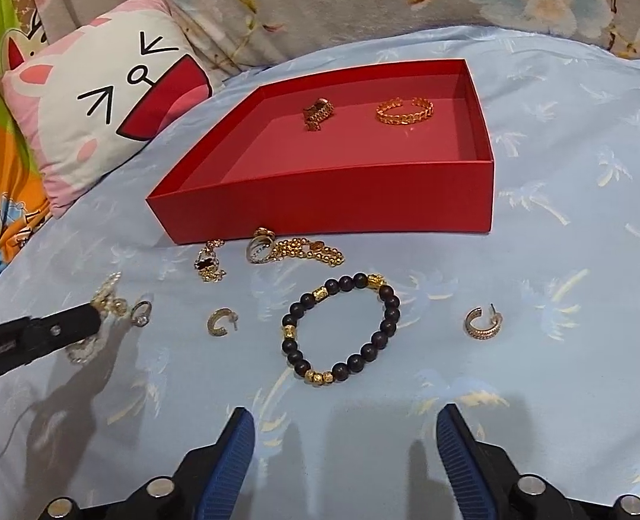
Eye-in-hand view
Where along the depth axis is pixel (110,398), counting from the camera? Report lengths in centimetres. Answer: ~19.8 centimetres
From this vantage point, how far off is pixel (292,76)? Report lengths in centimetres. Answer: ~51.9 centimetres
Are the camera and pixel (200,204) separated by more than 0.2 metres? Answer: yep
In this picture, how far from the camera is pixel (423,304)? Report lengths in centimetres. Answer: ~18.5 centimetres
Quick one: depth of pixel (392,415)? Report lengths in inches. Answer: ~5.7 inches
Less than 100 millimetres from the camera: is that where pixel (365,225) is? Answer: nope
